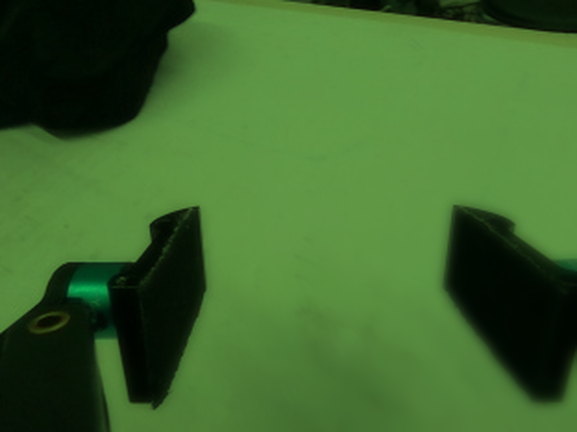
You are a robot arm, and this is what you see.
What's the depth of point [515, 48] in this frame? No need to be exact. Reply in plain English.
Roughly 0.32 meters from the viewpoint.
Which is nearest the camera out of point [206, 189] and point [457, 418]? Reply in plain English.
Point [457, 418].
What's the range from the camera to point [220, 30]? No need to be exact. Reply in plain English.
Close to 0.39 meters.
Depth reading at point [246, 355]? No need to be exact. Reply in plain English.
I'd estimate 0.15 meters.
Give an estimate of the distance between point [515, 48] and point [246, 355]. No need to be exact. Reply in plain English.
I get 0.31 meters.
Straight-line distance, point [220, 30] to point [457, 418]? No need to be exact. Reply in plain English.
Around 0.37 meters, point to point.
